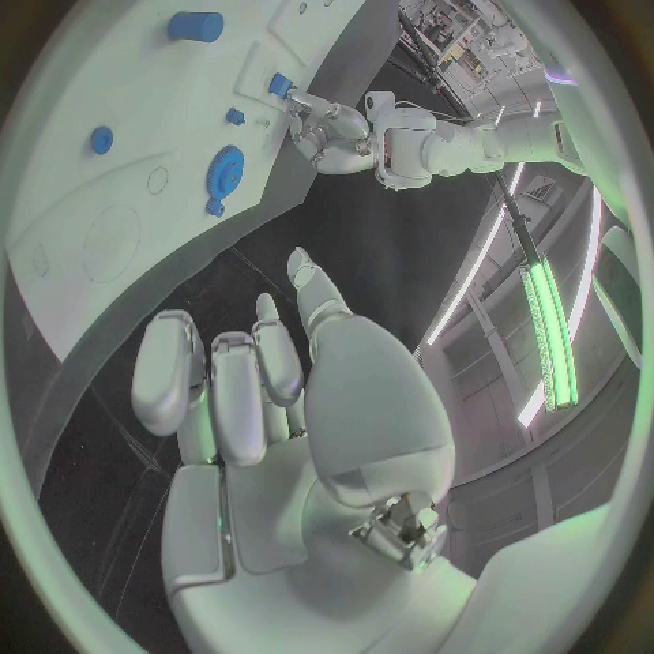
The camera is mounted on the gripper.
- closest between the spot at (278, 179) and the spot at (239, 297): spot at (278, 179)
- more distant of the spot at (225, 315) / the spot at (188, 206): spot at (225, 315)
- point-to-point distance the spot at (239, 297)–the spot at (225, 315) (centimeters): 8.9
